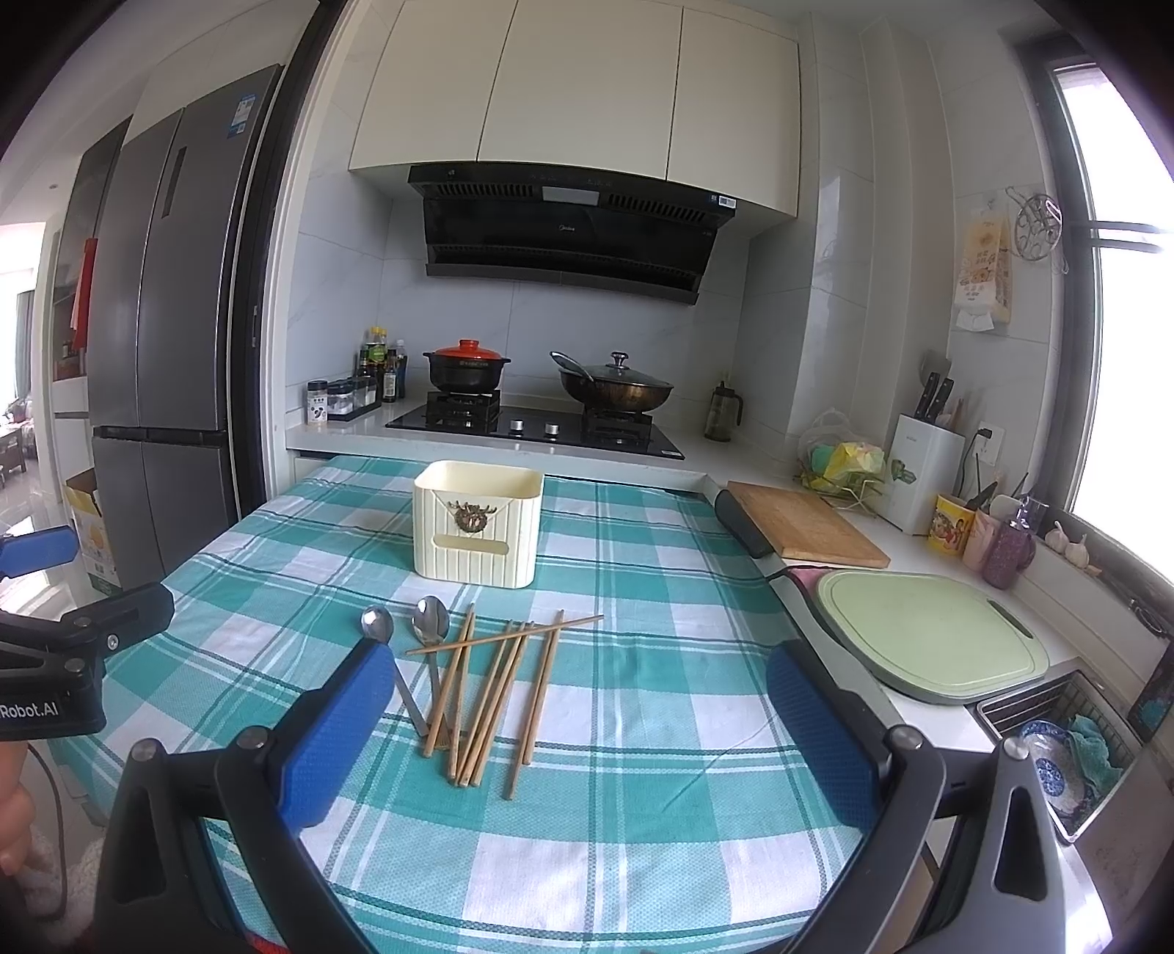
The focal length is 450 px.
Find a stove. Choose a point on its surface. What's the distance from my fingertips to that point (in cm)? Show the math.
Where the fingertips would meet: pixel (582, 631), depth ≈ 12.9 cm
Stove: pixel (483, 415), depth ≈ 119.3 cm
Ahead = object depth - fingertip depth = 119.3 - 12.9 = 106.4 cm
Right of the fingertips ≈ -26.0 cm
Down from the fingertips ≈ -28.6 cm
Distance = √(ahead² + right² + down²) = √(106.4² + (-26.0)² + (-28.6)²) = 113.2 cm
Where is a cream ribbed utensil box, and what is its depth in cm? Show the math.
Location: (475, 514)
Opposite edges: (413, 517), (538, 529)
Size in the image = √((538 - 413)² + (529 - 517)²) = 126 px
Actual size ≈ 15.8 cm
Distance = focal length × actual size / size in the image = 450 × 15.8 / 126 = 56.4 cm
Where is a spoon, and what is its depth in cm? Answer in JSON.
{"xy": [376, 624], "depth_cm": 43.7}
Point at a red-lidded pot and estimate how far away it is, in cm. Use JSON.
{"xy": [467, 369], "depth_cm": 114.8}
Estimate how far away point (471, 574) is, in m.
0.567
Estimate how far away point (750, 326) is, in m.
1.322
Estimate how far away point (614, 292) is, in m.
1.392
